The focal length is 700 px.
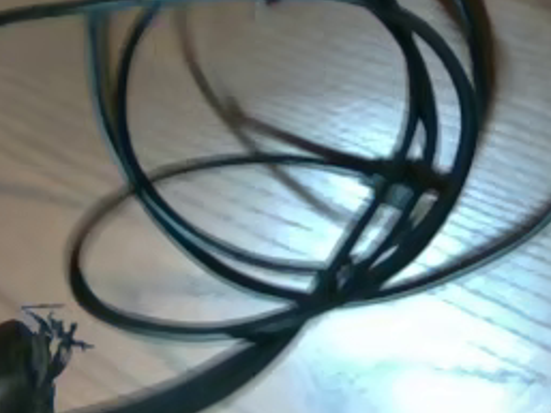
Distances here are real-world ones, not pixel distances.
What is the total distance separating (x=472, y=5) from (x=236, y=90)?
0.10m

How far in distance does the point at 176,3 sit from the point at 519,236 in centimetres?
15.3

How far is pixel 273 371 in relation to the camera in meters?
0.30

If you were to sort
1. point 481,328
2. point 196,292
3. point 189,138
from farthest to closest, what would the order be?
point 196,292 → point 189,138 → point 481,328

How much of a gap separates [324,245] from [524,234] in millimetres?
77

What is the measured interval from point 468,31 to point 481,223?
6.9cm

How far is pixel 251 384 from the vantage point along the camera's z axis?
312mm

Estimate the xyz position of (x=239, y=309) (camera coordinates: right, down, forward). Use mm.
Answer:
(-13, 42, 301)

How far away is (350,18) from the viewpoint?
23.8cm

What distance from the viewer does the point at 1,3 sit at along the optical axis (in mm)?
298

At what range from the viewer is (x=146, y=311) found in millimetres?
322

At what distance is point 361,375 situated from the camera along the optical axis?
287 millimetres

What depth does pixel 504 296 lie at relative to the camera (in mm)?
249

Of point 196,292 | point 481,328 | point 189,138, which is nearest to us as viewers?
point 481,328

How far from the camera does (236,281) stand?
29.6 centimetres

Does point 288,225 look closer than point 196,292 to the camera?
Yes

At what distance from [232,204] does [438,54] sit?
103 mm

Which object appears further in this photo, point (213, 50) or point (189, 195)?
point (189, 195)

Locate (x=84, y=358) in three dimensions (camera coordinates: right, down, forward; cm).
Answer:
(-8.6, 6.9, 34.8)

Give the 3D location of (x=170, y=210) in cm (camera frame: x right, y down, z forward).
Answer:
(-4.1, 0.1, 29.8)

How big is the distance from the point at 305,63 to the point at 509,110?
0.07 metres

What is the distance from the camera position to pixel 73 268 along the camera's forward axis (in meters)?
0.33
